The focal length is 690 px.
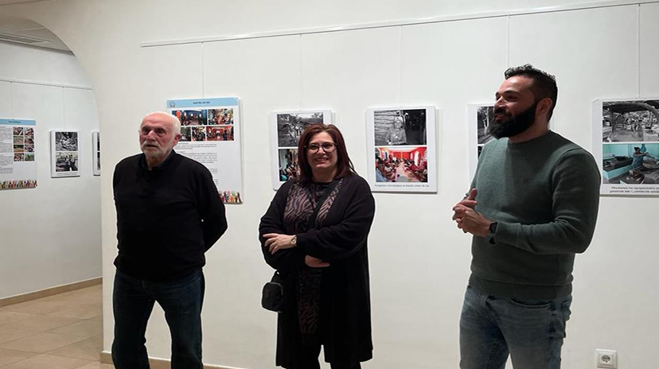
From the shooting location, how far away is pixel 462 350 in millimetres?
2638

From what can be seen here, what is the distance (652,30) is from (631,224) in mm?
1022

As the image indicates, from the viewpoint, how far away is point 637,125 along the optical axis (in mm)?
3567

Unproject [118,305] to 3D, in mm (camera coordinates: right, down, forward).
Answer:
(-1053, 607, 3481)

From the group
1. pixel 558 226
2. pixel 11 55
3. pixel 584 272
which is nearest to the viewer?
pixel 558 226

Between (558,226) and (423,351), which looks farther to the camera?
(423,351)

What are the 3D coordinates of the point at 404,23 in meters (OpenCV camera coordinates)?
(0.45, -0.96, 4.08)

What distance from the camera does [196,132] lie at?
186 inches

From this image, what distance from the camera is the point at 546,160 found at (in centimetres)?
241

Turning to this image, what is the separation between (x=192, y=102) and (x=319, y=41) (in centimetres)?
102

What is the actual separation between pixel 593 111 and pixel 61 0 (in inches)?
149

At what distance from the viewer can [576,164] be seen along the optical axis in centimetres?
232

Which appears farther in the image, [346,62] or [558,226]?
[346,62]

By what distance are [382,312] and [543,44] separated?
1.84 m

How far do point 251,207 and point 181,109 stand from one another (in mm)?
854

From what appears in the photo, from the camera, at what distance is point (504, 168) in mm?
2504

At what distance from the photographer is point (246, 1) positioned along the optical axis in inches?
177

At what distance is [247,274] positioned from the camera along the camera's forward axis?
182 inches

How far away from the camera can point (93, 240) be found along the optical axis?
26.1 ft

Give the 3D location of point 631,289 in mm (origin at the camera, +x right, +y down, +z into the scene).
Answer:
(1623, 562, 3685)

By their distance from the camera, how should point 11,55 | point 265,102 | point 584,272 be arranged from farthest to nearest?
1. point 11,55
2. point 265,102
3. point 584,272

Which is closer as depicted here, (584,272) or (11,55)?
(584,272)

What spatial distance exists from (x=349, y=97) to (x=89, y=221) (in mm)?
4718
